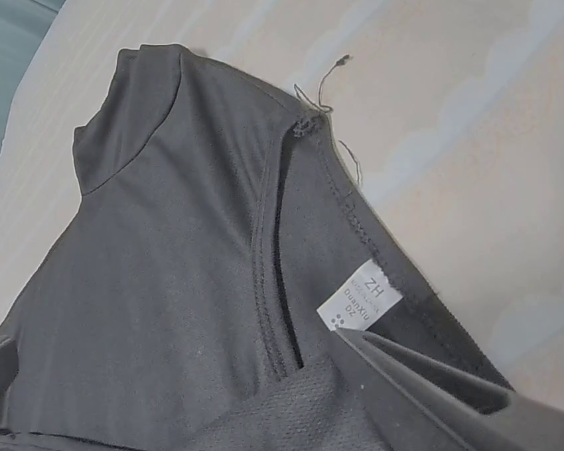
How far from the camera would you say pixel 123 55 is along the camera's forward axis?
0.314m

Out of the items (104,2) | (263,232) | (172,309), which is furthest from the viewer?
(104,2)

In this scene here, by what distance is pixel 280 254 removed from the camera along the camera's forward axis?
17.1cm

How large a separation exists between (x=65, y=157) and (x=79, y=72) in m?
0.180

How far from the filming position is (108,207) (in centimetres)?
28.0

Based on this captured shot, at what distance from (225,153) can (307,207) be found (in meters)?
0.067

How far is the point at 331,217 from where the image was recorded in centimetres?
15.9

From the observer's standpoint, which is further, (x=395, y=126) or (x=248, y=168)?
(x=248, y=168)

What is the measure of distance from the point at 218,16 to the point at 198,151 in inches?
5.06

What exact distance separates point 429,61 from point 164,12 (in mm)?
297

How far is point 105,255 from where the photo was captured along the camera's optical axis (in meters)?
0.266

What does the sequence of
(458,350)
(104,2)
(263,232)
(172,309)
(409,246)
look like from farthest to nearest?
(104,2) → (172,309) → (263,232) → (409,246) → (458,350)

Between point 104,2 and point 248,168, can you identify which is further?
point 104,2

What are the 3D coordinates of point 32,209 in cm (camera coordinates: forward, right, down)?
(46.3, -40.5, -1.4)

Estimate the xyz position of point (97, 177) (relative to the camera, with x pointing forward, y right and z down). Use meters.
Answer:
(0.301, -0.179, -0.045)

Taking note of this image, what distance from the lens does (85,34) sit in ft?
1.726

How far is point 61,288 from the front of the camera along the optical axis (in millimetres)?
308

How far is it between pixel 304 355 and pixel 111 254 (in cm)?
18.7

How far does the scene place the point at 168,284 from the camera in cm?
21.0

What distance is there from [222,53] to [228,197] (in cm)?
12.0

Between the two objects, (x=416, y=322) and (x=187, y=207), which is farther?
(x=187, y=207)

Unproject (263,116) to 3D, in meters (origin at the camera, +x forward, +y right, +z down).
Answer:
(0.186, -0.009, -0.060)

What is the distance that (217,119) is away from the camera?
0.210 metres
